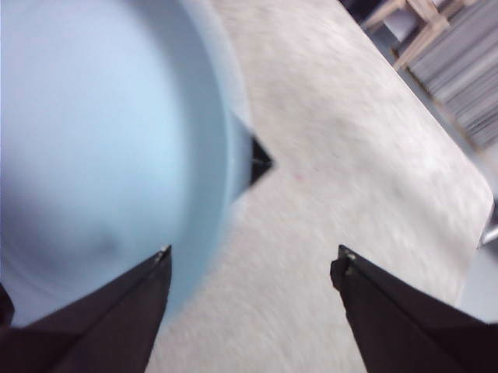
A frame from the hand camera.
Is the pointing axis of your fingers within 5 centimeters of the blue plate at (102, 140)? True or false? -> False
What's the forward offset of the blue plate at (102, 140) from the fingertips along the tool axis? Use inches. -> Roughly 3.3 inches
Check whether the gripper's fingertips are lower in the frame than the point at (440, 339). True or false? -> False
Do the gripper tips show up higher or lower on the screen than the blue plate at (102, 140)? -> Lower
